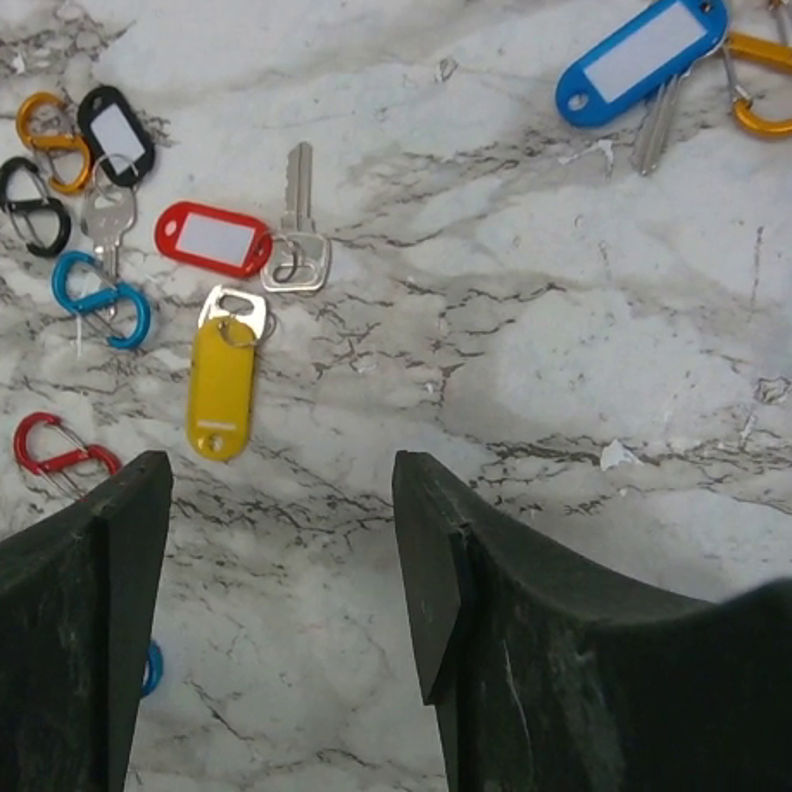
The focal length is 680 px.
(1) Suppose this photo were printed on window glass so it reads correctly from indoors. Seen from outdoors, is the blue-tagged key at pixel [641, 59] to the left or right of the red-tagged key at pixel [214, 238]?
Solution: left
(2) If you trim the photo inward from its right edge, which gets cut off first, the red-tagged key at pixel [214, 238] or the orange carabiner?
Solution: the orange carabiner
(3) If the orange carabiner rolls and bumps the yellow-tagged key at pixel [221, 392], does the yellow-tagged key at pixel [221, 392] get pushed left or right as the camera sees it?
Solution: left
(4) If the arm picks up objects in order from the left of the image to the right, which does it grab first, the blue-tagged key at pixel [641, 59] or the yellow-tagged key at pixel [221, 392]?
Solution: the yellow-tagged key
